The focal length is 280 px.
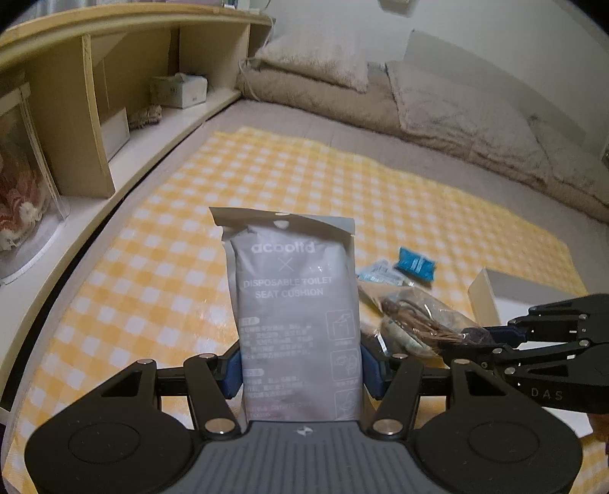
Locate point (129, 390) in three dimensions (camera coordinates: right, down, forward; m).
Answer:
(-0.058, 0.038, 0.076)

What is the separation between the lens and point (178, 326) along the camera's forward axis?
0.263 meters

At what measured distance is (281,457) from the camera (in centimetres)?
4.9

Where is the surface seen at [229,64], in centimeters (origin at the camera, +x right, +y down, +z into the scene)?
(-23.9, -69.1, 70.3)

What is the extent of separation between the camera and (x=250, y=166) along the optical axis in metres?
0.492

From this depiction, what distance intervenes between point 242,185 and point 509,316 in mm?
493

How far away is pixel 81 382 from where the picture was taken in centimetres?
19.5

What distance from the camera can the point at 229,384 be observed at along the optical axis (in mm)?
105

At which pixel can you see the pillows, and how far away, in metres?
(316, 61), 0.699 metres

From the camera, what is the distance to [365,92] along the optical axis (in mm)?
777

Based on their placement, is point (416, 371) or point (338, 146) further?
point (338, 146)

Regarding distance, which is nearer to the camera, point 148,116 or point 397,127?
point 148,116

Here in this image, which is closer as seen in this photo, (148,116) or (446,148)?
(148,116)

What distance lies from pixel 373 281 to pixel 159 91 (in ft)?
2.512

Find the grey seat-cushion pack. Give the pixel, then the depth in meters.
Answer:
(297, 315), 0.118 meters

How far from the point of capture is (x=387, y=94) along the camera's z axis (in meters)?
0.791

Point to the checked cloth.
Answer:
(305, 182)

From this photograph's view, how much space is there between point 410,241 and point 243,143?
1.294 feet

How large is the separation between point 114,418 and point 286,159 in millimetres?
556

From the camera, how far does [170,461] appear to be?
1.74 inches
